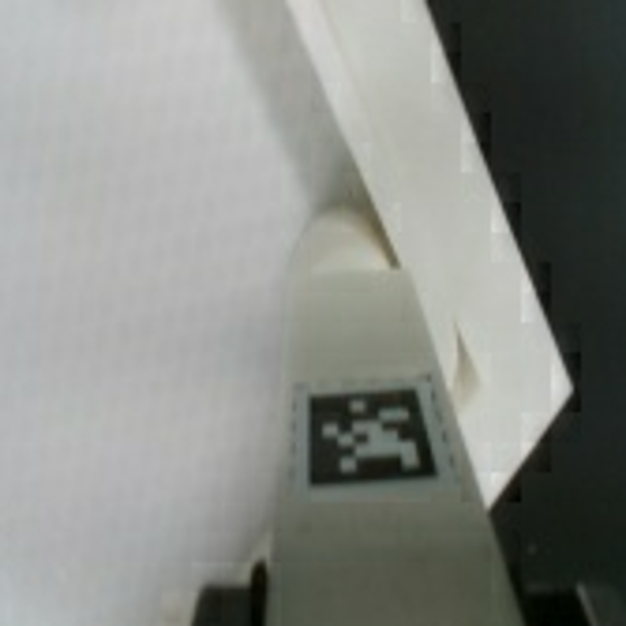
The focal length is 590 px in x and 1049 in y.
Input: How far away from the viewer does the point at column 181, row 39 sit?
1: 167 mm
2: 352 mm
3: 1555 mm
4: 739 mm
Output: 1
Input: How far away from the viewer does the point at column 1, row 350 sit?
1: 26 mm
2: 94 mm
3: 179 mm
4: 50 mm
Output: 3
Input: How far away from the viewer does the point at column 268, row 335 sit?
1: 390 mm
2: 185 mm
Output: 2
